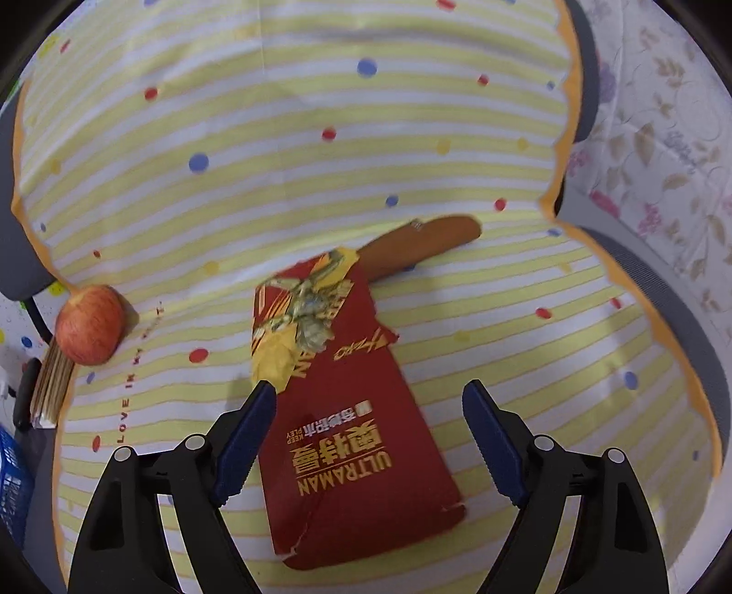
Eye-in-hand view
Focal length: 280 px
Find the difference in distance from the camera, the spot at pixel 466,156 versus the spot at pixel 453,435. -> 3.4 inches.
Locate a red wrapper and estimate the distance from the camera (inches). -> 357,448, 4.2 inches
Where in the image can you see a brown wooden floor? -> This image doesn't seem to have a brown wooden floor in it.
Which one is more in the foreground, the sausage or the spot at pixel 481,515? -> The spot at pixel 481,515.
